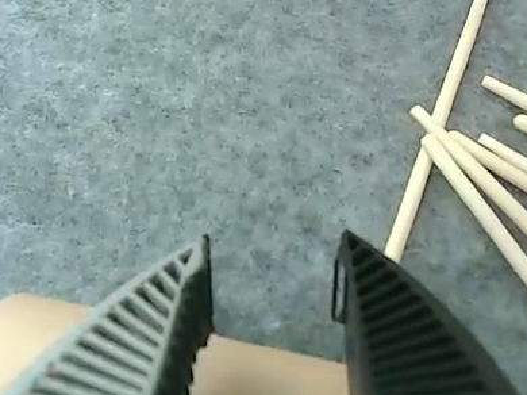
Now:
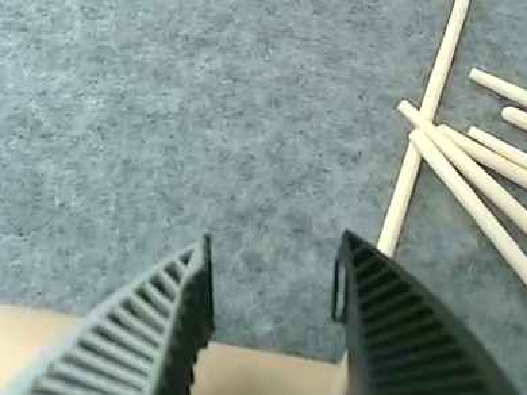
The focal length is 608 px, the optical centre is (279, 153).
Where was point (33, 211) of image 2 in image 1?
[46, 200]
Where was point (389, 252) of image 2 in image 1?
[397, 255]
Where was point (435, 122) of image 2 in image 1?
[447, 128]
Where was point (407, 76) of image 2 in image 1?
[421, 81]
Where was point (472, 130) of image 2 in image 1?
[483, 137]
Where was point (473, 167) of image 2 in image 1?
[483, 173]
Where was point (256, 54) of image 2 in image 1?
[270, 53]
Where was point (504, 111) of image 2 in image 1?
[516, 119]
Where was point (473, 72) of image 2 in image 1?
[486, 79]
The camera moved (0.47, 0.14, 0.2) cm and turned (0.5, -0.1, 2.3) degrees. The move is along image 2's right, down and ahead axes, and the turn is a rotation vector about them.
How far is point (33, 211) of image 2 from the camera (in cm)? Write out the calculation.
Match in image 1: (46, 200)
Lens distortion: small
With the camera's turn undone = (46, 200) rotated by (-0.5, 0.1, -2.3) degrees = (49, 215)
Disparity in x = 49 - 33 = 16 px
Pixels from centre = 49 - 279 = -230 px
Depth = (focal length × move right - pixels from centre × move ahead) / disparity = (608 × 0.47 - (-230) × 0.2) / 16 = (285.76 - (-46)) / 16 = 331.76 / 16 = 20.7 cm
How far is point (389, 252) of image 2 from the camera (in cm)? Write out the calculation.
Match in image 1: (397, 255)
Lens distortion: small
With the camera's turn undone = (397, 255) rotated by (-0.5, 0.1, -2.3) degrees = (402, 256)
Disparity in x = 402 - 389 = 13 px
Pixels from centre = 402 - 279 = 123 px
Depth = (focal length × move right - pixels from centre × move ahead) / disparity = (608 × 0.47 - 123 × 0.2) / 13 = (285.76 - 24.6) / 13 = 261.16 / 13 = 20.1 cm
